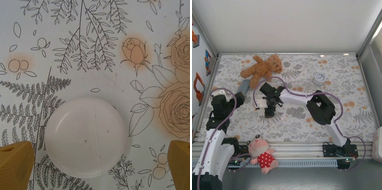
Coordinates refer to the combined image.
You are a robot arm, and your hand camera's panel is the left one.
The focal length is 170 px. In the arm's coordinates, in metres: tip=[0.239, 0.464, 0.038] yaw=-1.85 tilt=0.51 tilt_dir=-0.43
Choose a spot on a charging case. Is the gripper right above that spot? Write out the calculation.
Charging case: pixel (87, 135)
Spot straight below the gripper: (98, 141)
Error right in the picture ~ -0.007 m
Error up in the picture ~ 0.004 m
Picture right, in the arm's axes = (cos(yaw), sin(yaw)) = (cos(-1.85), sin(-1.85)) = (-0.276, -0.961)
Picture up, in the arm's axes = (-sin(yaw), cos(yaw)) = (0.961, -0.276)
Move = error right * picture right + error up * picture up = -0.007 * (-0.276, -0.961) + 0.004 * (0.961, -0.276) = (0.006, 0.006) m
Goal = tip + move = (0.239, 0.464) + (0.006, 0.006) = (0.245, 0.470) m
Length of the move = sqrt(0.006**2 + 0.006**2) = 0.008 m
Lined up (within 0.02 m)? 0.008 < 0.02, so yes
